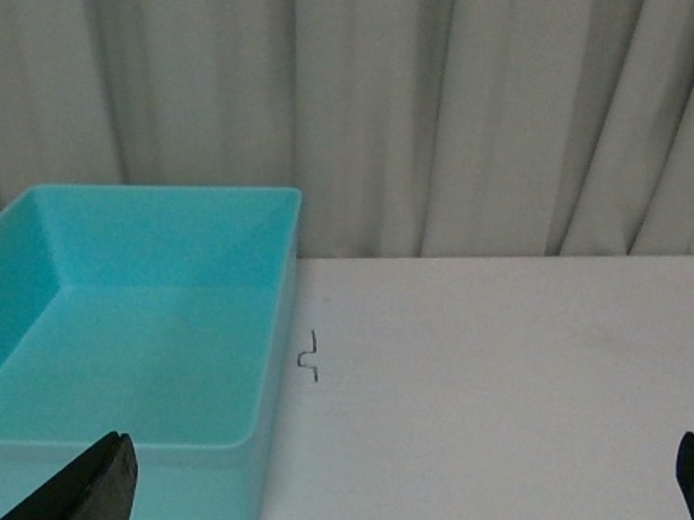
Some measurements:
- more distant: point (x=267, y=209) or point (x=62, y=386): point (x=267, y=209)
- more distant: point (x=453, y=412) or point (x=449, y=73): point (x=449, y=73)
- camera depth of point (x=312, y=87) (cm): 57
